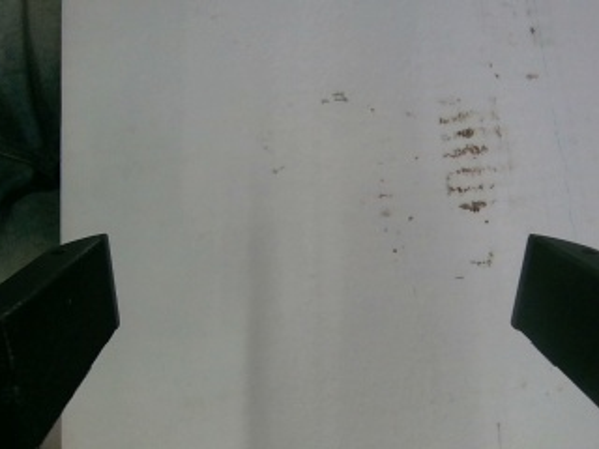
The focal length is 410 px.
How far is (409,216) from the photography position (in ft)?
0.799

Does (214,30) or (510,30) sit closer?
(214,30)

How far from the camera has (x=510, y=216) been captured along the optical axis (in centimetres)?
25.2

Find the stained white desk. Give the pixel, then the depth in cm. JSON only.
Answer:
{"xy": [300, 188], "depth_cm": 23.7}

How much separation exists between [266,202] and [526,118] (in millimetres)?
172

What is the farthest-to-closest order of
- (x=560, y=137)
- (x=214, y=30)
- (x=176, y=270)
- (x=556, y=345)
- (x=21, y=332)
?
1. (x=560, y=137)
2. (x=214, y=30)
3. (x=176, y=270)
4. (x=556, y=345)
5. (x=21, y=332)

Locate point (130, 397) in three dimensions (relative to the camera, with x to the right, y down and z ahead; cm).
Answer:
(-9.0, 9.2, 21.0)

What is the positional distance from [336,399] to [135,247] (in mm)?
138

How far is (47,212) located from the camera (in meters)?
0.332

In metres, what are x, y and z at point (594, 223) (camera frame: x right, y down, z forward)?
(0.180, -0.001, 0.259)

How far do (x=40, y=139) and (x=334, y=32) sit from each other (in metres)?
0.283

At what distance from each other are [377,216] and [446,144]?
0.206 feet

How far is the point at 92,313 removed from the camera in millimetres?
82

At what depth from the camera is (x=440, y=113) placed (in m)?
0.254

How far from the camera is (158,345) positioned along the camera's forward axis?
0.215m

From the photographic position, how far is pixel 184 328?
21.8cm

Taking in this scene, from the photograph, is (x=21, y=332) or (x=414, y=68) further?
(x=414, y=68)

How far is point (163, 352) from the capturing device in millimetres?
215
